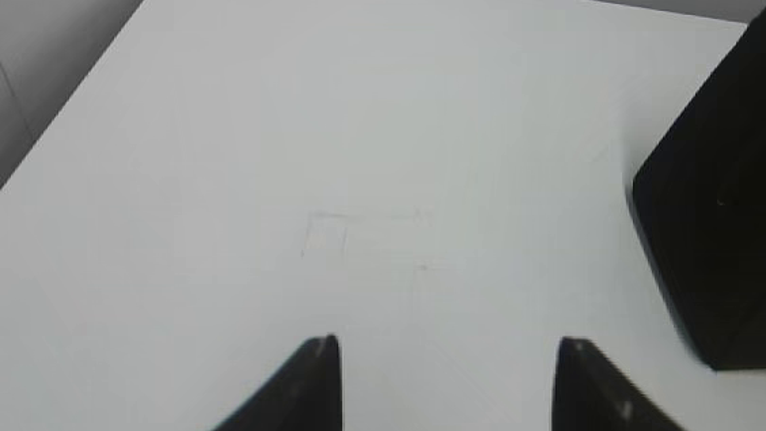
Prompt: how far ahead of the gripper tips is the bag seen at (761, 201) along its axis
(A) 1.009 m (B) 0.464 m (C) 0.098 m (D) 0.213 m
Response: (D)

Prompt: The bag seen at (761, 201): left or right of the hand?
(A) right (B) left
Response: (A)

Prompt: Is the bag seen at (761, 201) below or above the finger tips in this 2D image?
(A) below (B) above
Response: (B)

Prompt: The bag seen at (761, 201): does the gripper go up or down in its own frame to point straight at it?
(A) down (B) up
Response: (A)

